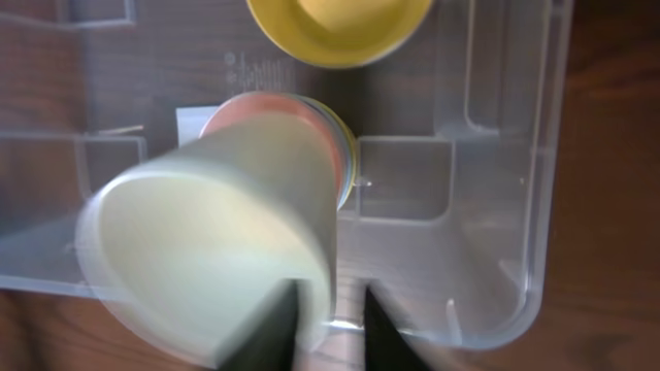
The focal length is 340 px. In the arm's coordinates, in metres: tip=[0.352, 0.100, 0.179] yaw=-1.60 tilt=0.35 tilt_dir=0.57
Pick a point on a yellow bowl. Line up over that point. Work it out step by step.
Yellow bowl: at (337, 34)
Where the gripper would land: (374, 194)
Offset right in the image: about -0.028 m
Offset up in the image: about 0.122 m
Image right, in the arm's axes = (cos(yaw), sin(yaw)) = (cos(-1.60), sin(-1.60)) = (-0.029, -1.000)
Image up, in the arm's axes = (-sin(yaw), cos(yaw)) = (1.000, -0.029)
Move = offset right * image right + offset up * image up = -0.028 * (-0.029, -1.000) + 0.122 * (1.000, -0.029) = (0.123, 0.024) m
Target = tip + move = (0.352, 0.100) + (0.123, 0.024) = (0.475, 0.124) m
Length of the move = sqrt(0.123^2 + 0.024^2) = 0.125 m
Lined up before moving (within 0.02 m)? 0.125 >= 0.02, so no
